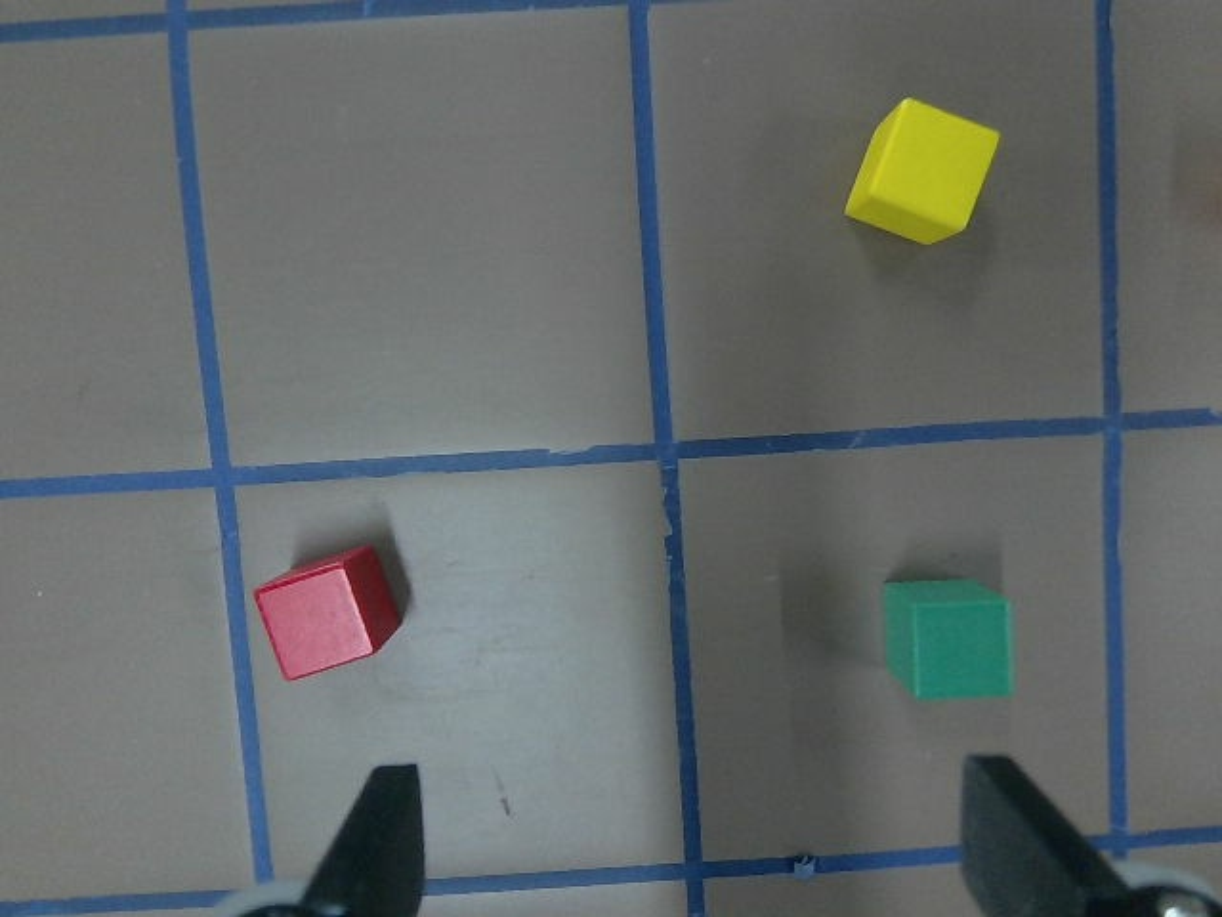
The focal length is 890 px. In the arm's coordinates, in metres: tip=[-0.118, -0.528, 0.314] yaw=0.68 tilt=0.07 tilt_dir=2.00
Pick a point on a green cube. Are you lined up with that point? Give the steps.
Green cube: pixel (948, 625)
Where the gripper would land: (634, 540)
Error right in the picture ~ 0.153 m
Error up in the picture ~ -0.039 m
Picture right, in the arm's axes = (cos(yaw), sin(yaw)) = (cos(0.68), sin(0.68)) = (0.778, 0.629)
Picture up, in the arm's axes = (-sin(yaw), cos(yaw)) = (-0.629, 0.778)
Move = error right * picture right + error up * picture up = 0.153 * (0.778, 0.629) + (-0.039) * (-0.629, 0.778) = (0.144, 0.066) m
New position = tip + move = (-0.118, -0.528) + (0.144, 0.066) = (0.026, -0.462) m
Distance to move = sqrt(0.144**2 + 0.066**2) = 0.158 m
Lined up (within 0.02 m)? 0.158 >= 0.02, so no
